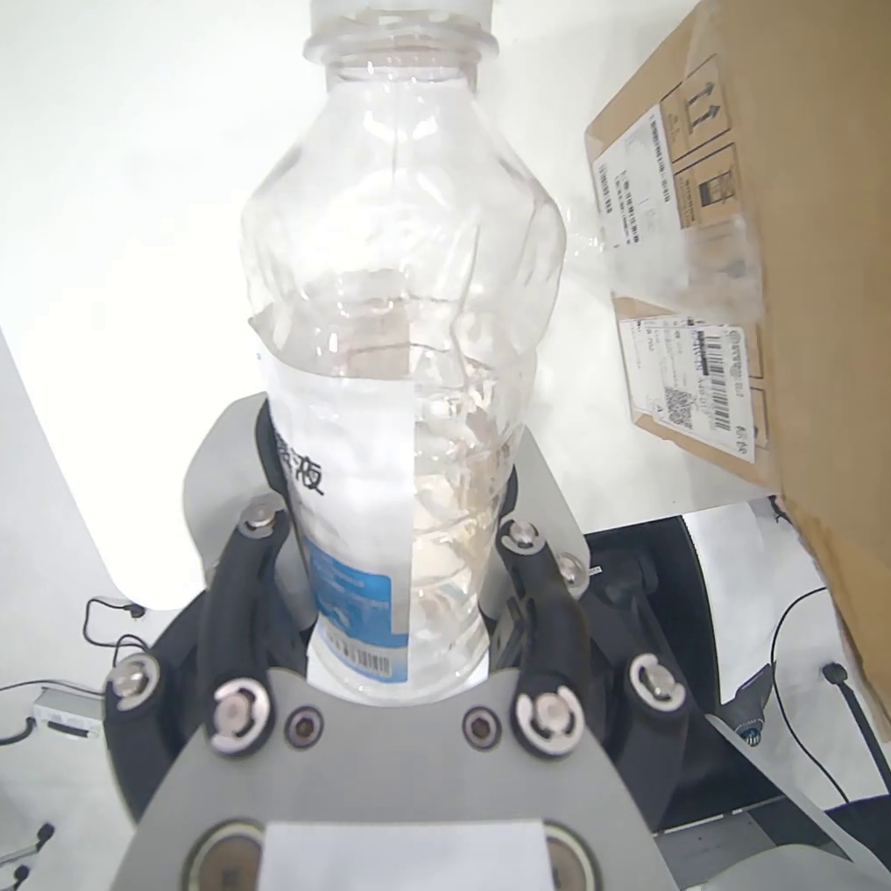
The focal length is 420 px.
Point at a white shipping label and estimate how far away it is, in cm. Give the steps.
Position in the image: (633, 176)
Opposite edges: (625, 132), (644, 242)
Span in the image = sqrt((644 - 625)**2 + (242 - 132)**2) = 112 px
Actual span ~ 6.8 cm
Depth = focal length * actual span / span in the image = 420 * 6.8 / 112 = 25.5 cm
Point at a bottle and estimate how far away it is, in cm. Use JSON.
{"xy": [411, 195], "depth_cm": 6.8}
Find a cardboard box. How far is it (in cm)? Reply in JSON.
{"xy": [723, 205], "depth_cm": 18.8}
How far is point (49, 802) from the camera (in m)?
1.427
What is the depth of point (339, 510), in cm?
8.7
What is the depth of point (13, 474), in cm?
117.1
